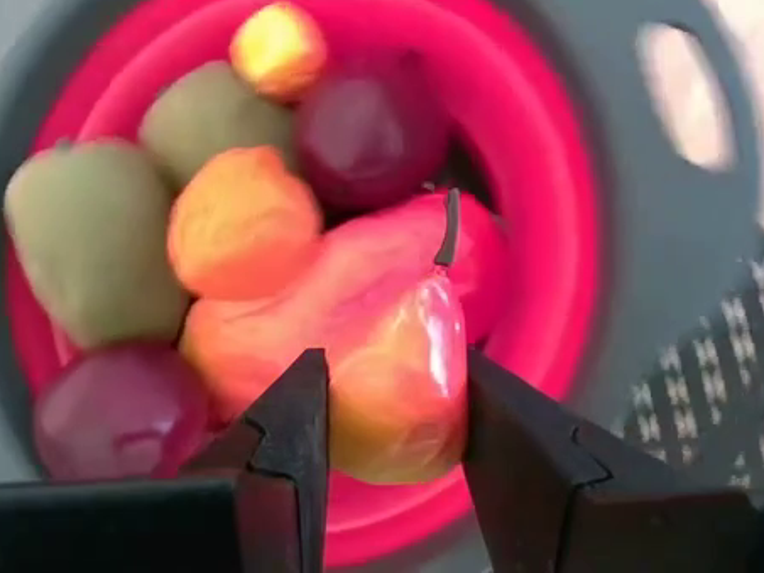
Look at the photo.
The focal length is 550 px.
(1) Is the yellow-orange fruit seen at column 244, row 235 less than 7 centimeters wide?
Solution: yes
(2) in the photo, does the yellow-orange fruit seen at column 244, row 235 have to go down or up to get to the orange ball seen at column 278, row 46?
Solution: up
